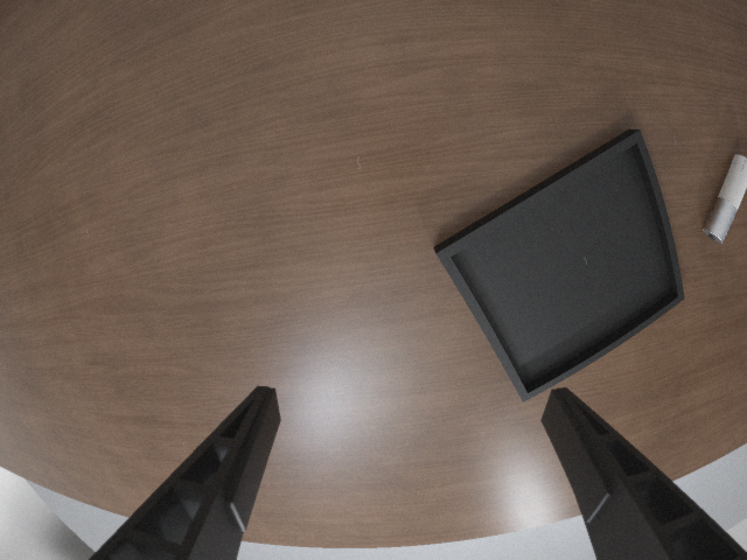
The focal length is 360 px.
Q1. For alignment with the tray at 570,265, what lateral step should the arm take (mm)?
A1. right by 105 mm

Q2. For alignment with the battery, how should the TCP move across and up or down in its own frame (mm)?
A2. right by 230 mm, up by 53 mm

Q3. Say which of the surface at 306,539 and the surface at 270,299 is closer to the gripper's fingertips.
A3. the surface at 270,299

